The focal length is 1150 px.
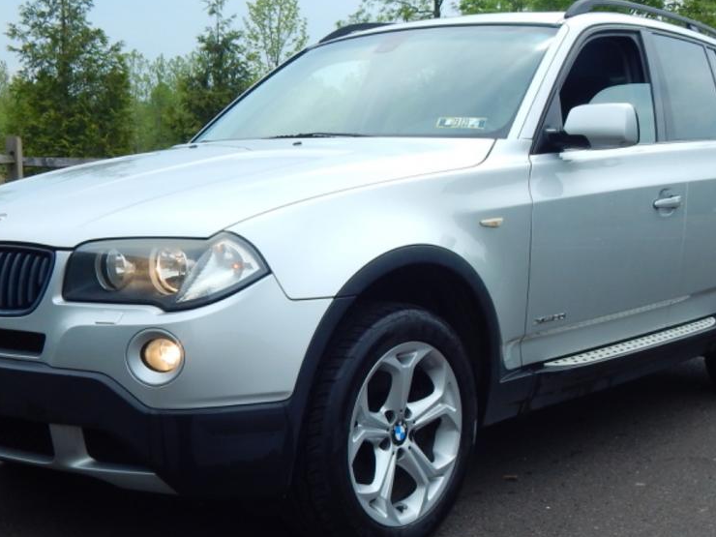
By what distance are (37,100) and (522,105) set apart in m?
14.6

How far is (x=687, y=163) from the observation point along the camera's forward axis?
199 inches

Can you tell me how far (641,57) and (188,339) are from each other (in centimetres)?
290

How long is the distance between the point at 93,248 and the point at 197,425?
57 cm

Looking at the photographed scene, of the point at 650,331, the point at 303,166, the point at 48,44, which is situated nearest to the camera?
the point at 303,166

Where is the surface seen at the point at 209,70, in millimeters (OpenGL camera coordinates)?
(-2673, 3560, -21164)

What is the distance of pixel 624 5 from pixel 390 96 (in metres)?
1.46

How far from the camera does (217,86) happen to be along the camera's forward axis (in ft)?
69.3

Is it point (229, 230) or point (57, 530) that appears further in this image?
point (57, 530)

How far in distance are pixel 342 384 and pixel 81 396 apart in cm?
72

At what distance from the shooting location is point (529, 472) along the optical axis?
4583 mm

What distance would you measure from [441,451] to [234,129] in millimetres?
1908

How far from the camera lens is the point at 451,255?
367cm

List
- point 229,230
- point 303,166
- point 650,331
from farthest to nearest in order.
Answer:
point 650,331 > point 303,166 > point 229,230

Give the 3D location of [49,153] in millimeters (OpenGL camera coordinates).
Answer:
(-4557, 1687, -17329)

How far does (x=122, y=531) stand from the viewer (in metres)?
3.78

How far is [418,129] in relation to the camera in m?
4.31

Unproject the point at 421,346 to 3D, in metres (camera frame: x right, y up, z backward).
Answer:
(0.20, -0.25, -3.58)

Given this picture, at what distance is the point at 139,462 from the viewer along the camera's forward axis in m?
3.08

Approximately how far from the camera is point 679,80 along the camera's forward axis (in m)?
5.34

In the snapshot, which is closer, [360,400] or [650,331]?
[360,400]

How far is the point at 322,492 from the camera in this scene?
3256mm

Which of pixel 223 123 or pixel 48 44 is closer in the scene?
pixel 223 123
